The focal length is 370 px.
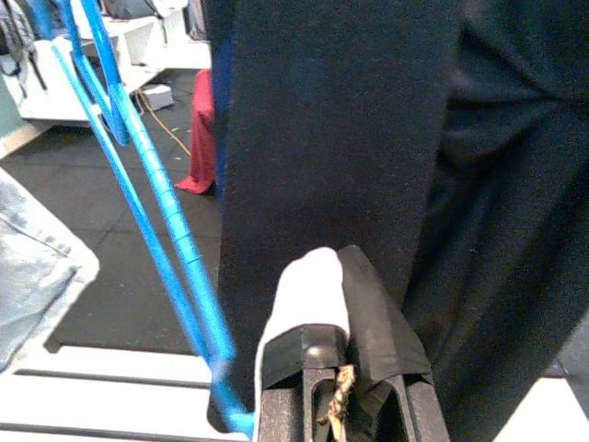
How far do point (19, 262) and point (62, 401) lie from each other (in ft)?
2.04

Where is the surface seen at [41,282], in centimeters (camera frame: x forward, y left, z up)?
(35.7, 24.4, -6.3)

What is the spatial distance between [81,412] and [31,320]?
1.786ft

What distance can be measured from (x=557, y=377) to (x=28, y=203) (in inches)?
40.29

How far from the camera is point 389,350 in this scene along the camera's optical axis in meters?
0.07

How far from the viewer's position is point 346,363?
6.8 centimetres

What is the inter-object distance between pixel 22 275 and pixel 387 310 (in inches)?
14.91

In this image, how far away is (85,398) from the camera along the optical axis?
0.79 meters

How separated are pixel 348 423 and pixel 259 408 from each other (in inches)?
0.64

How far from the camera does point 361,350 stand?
0.218 feet

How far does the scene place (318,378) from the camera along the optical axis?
0.199 ft

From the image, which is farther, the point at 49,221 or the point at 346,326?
the point at 49,221

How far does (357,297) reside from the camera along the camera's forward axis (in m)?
0.08

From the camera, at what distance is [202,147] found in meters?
1.18

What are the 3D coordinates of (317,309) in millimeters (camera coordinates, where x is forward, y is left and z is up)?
(70, -4, -18)

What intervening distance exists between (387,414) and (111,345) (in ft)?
3.14

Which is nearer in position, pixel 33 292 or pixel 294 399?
pixel 294 399

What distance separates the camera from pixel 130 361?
2.780ft

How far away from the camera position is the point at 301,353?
0.06m

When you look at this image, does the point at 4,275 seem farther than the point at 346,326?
Yes

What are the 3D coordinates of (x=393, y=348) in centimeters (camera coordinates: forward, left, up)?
(6.6, -1.8, -2.4)
